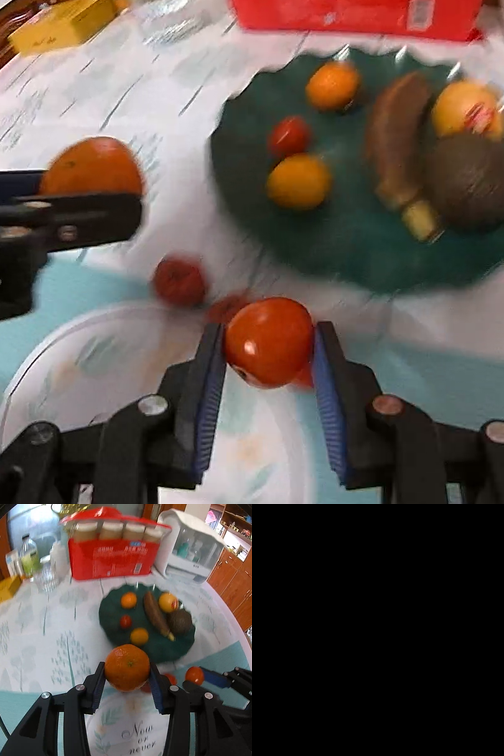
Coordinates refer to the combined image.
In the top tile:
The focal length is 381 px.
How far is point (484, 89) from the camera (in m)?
0.224
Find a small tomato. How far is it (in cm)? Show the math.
Position in the image: (271, 341)
Endpoints: (269, 297), (269, 388)
Apparent size = 388 − 297 = 91 px
True size ≈ 2.8 cm
Distance = focal length × true size ÷ apparent size = 381 × 2.8 ÷ 91 = 11.7 cm
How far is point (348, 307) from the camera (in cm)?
20.8
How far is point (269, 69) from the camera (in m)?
0.303
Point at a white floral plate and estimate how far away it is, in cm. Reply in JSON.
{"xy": [35, 377], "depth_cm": 20.2}
